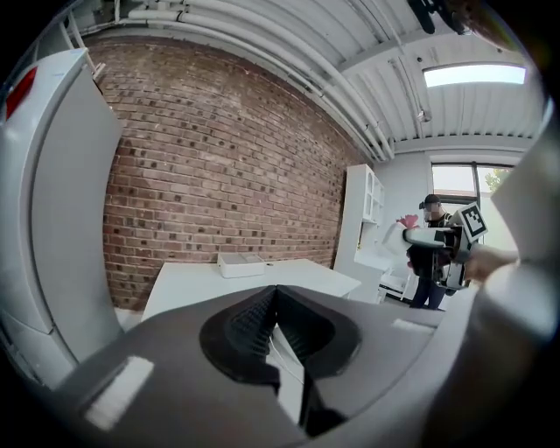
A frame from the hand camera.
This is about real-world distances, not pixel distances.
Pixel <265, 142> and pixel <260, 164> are 206 millimeters apart.
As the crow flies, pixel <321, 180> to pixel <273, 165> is 626 millimeters.
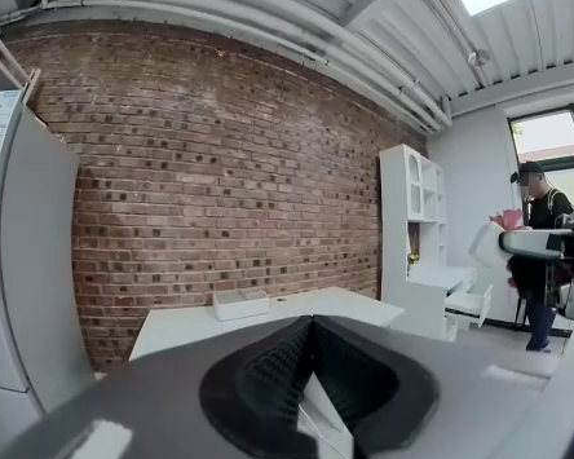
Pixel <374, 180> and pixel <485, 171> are 1664 millimeters apart.
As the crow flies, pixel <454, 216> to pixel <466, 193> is 350 millimeters.
